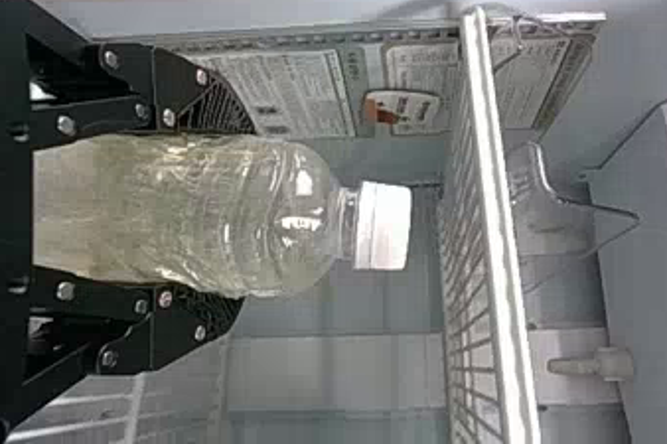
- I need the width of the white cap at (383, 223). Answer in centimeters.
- About 1.8 centimeters.
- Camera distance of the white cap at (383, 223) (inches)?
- Maybe 5.8 inches.
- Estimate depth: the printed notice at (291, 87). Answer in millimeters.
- About 374 millimeters from the camera.
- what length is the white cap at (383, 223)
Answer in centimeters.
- Roughly 3.0 centimeters.
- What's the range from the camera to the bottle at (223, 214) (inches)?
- The camera is 5.1 inches from the bottle at (223, 214).
